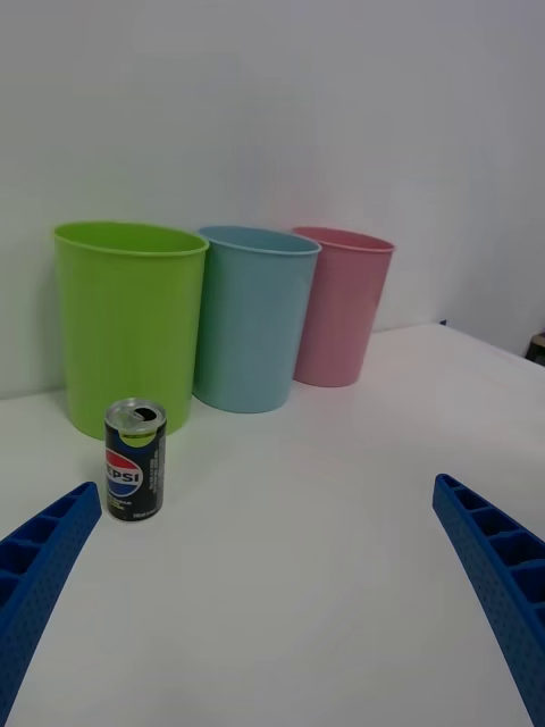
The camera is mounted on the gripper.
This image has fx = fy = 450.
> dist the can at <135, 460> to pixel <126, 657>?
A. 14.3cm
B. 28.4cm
A.
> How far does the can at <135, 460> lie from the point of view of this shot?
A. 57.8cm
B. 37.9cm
B.
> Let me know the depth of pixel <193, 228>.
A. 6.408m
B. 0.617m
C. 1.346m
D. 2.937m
B.
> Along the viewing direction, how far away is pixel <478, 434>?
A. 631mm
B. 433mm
A.
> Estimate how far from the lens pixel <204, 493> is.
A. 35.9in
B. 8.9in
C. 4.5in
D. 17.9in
D.
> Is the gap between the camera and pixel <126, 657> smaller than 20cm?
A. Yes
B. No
B.
